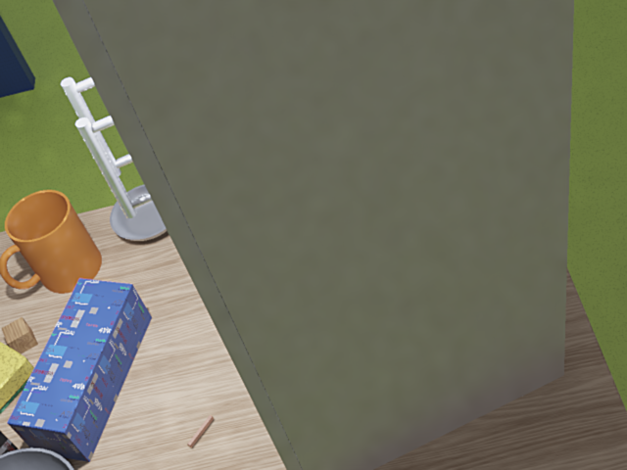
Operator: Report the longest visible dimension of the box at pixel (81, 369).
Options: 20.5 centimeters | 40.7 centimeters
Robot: 20.5 centimeters
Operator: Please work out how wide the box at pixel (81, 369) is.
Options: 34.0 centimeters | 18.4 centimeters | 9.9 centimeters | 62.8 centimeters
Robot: 9.9 centimeters
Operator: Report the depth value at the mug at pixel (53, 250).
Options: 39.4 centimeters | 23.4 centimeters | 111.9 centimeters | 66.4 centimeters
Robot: 111.9 centimeters
